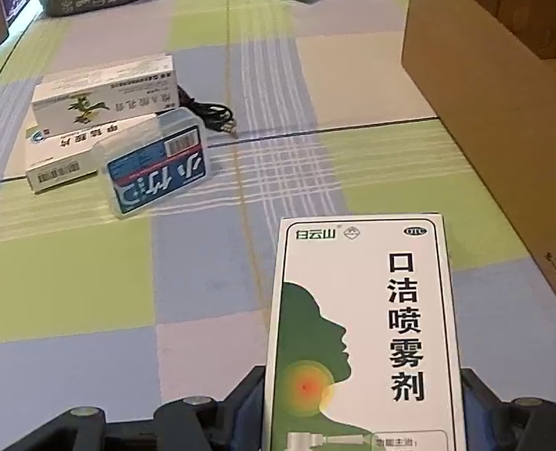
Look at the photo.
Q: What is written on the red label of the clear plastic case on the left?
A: The label is mainly blue, not red; its large white characters read "小竹".
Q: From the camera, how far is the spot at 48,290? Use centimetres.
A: 34.2 centimetres
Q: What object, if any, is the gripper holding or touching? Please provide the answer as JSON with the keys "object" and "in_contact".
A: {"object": "white and green box with Chinese text", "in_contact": true}
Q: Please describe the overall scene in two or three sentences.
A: A black gripper is positioned at a white and green box with Chinese text, above a surface covered in a checked pattern of green, blue and pale squares. Two white boxes, a clear plastic case with a blue label and a black cable lie together towards the upper left. Part of a brown cardboard box is visible on the right.
